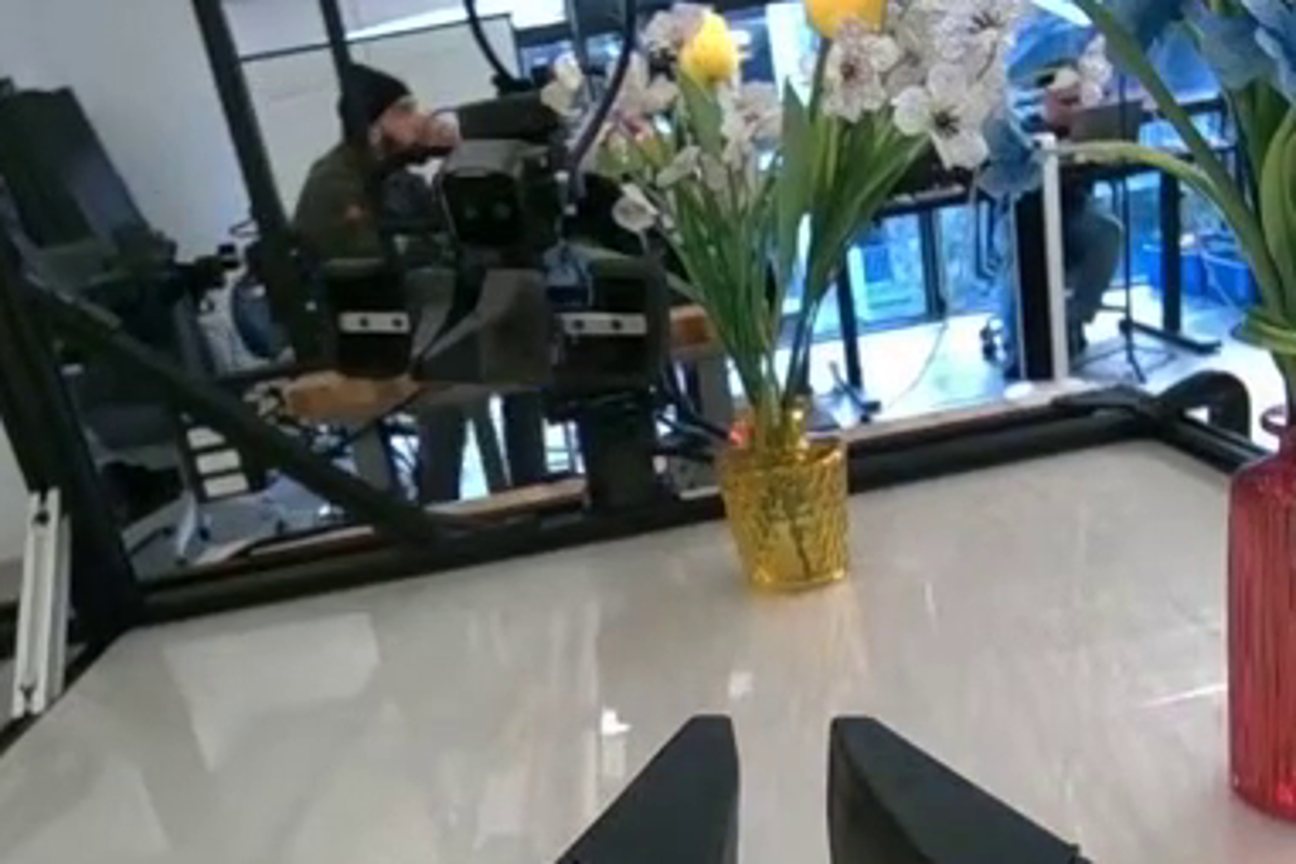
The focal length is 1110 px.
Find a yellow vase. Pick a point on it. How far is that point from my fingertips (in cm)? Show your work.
Where the fingertips would meet: pixel (806, 772), depth ≈ 10.9 cm
Yellow vase: pixel (784, 481), depth ≈ 54.9 cm
Forward = object depth − fingertip depth = 54.9 − 10.9 = 44.0 cm
Right of the fingertips ≈ 3.2 cm
Down from the fingertips ≈ -6.9 cm
Total distance = √(forward² + right² + down²) = √(44.0² + 3.2² + (-6.9)²) = 44.7 cm
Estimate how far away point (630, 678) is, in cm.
50.3
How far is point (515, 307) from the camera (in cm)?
56.6
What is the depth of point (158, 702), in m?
0.569
